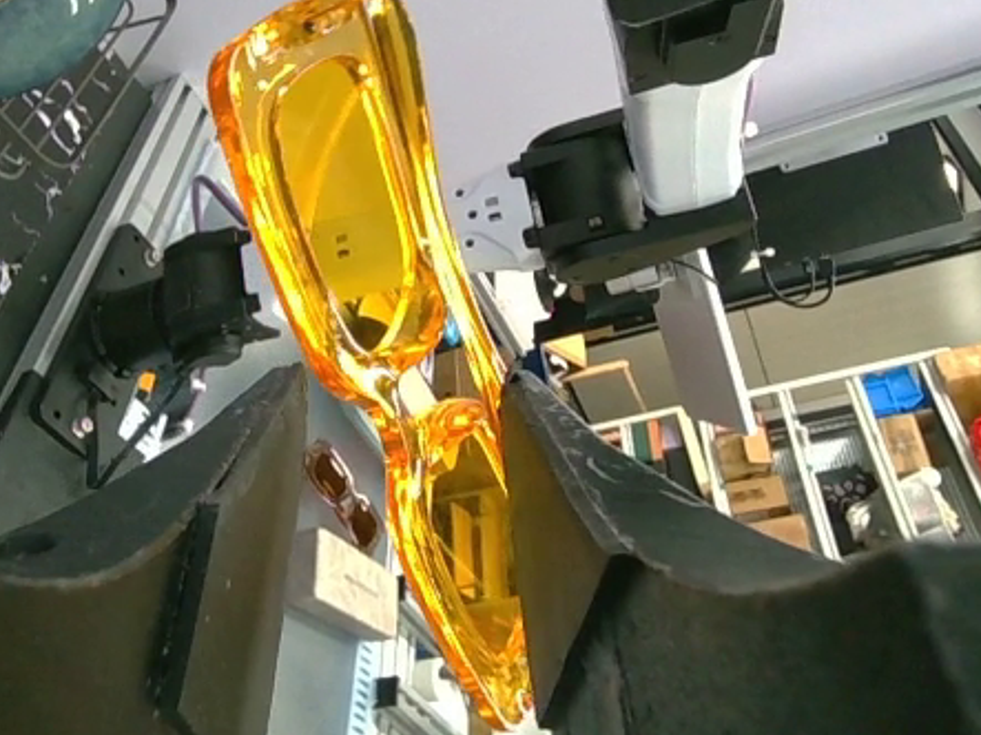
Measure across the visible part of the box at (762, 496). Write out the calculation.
True size ≈ 23.5 cm
Edges: (730, 503), (784, 492)
Size in pixels = sqrt((784 - 730)^2 + (503 - 492)^2) = 55 px
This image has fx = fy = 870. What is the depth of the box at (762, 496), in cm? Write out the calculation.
Distance from the camera = focal length * true size / size in pixels = 870 * 23.5 / 55 = 371.7 cm
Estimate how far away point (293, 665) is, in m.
0.758
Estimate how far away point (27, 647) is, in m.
0.047
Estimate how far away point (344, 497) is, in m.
0.890
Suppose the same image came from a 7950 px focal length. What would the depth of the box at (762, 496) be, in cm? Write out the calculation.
Distance from the camera = focal length * true size / size in pixels = 7950 * 23.5 / 55 = 3396.8 cm
